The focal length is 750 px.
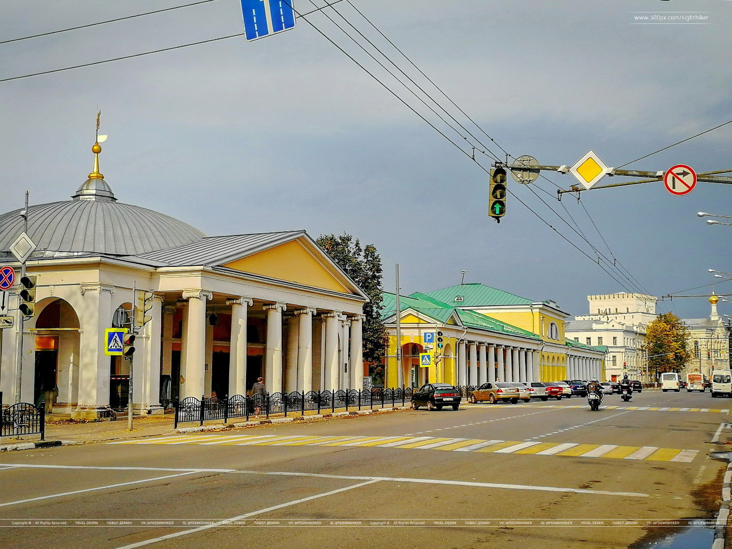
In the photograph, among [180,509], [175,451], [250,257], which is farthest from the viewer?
[250,257]

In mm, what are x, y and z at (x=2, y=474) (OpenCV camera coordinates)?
(-6881, 3784, 14250)

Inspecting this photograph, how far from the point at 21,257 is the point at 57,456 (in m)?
7.90

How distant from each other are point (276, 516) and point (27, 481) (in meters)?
5.86

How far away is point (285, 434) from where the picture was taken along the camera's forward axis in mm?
24250

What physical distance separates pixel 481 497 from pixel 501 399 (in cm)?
4545

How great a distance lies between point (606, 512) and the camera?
1049 cm

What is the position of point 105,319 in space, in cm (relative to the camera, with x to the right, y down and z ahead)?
(-1135, 198, 3281)

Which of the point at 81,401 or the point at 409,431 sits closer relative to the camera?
the point at 409,431

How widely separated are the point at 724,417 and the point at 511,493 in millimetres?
28698

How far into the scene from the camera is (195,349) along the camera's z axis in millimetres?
35219

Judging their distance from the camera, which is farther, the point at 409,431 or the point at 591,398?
the point at 591,398

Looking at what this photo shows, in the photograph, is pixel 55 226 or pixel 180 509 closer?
pixel 180 509

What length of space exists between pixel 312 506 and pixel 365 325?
1927 inches

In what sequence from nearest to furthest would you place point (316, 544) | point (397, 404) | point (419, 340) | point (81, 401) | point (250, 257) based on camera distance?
1. point (316, 544)
2. point (81, 401)
3. point (250, 257)
4. point (397, 404)
5. point (419, 340)

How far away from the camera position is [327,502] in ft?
35.3

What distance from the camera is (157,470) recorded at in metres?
14.3

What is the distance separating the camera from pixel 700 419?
33.9 metres

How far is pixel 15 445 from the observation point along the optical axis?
20094 mm

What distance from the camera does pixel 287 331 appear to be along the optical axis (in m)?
51.0

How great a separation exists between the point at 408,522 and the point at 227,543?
2407 mm

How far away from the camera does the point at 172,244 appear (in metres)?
46.8

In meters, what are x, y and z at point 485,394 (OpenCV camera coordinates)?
(8.90, 8.97, 56.22)
